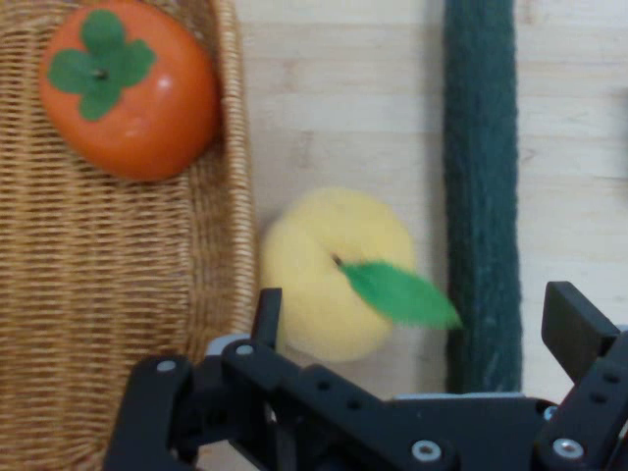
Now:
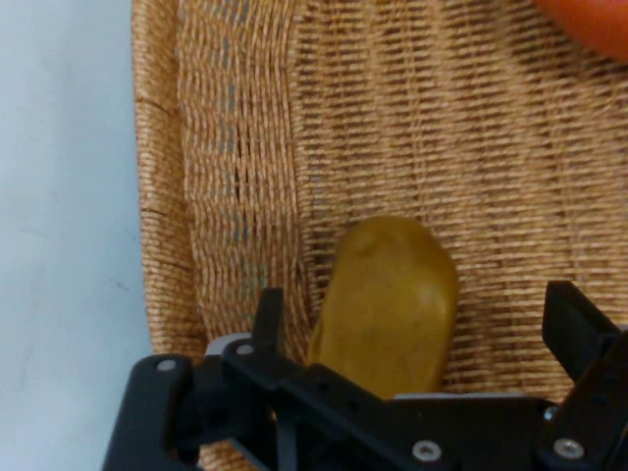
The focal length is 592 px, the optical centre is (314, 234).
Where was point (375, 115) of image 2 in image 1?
out of view
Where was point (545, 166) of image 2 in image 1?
[80, 251]
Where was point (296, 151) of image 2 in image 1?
out of view
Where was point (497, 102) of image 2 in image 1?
[56, 199]
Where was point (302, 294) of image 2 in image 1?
out of view
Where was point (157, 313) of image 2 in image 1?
out of view
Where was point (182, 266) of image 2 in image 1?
out of view
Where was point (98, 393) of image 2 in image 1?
out of view
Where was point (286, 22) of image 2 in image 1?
out of view
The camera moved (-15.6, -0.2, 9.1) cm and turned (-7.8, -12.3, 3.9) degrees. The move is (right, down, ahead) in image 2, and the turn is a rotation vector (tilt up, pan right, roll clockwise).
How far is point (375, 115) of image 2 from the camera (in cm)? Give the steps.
Match in image 1: out of view, so can't triangulate
Estimated depth ≈ 28.2 cm
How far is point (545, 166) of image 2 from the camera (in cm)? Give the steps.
Match in image 1: (80, 251)
Lens distortion: small
With the camera's turn undone = (80, 251) rotated by (7.8, 12.3, -3.9) degrees = (216, 182)
Disparity in x = 216 - 545 = -329 px
Pixels from centre = 216 - 314 = -98 px
Depth = (focal length · move right - pixels from centre · move ahead) / disparity = (592 · (-15.6) - (-98) · 9.1) / (-329) = (-9235.2 - (-891.8)) / (-329) = -8343.4 / (-329) = 25.4 cm
